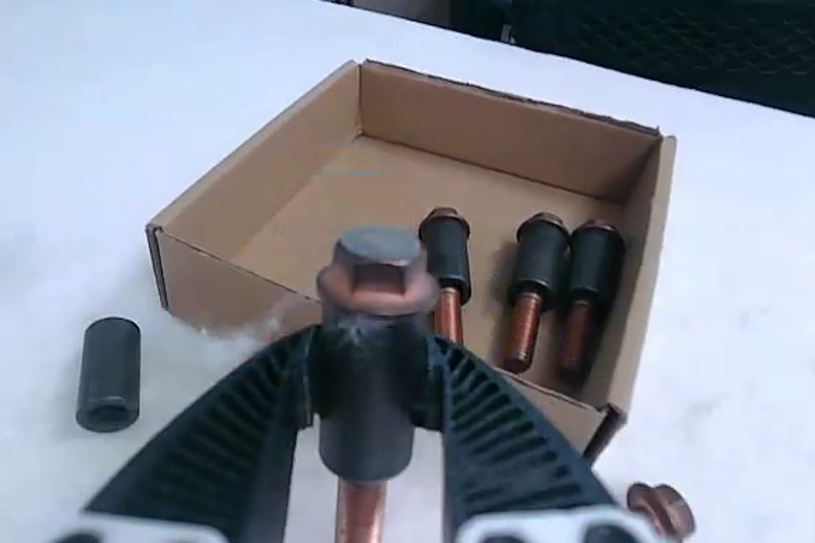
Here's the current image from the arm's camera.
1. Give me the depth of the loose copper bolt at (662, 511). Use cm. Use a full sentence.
The z-distance from the camera to the loose copper bolt at (662, 511) is 17.3 centimeters.
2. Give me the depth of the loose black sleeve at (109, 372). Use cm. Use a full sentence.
The z-distance from the camera to the loose black sleeve at (109, 372) is 20.1 centimeters.
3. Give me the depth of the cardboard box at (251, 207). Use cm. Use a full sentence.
The z-distance from the camera to the cardboard box at (251, 207) is 25.6 centimeters.
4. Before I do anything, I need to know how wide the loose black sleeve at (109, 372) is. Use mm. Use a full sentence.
The estimated width of the loose black sleeve at (109, 372) is 19 millimeters.
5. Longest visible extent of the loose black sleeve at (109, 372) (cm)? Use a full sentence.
Tip to tip, the loose black sleeve at (109, 372) measures about 3.9 centimeters.
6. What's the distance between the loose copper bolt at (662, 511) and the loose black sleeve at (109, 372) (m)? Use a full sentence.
The segment joining the loose copper bolt at (662, 511) and the loose black sleeve at (109, 372) has a length of 0.167 meters.
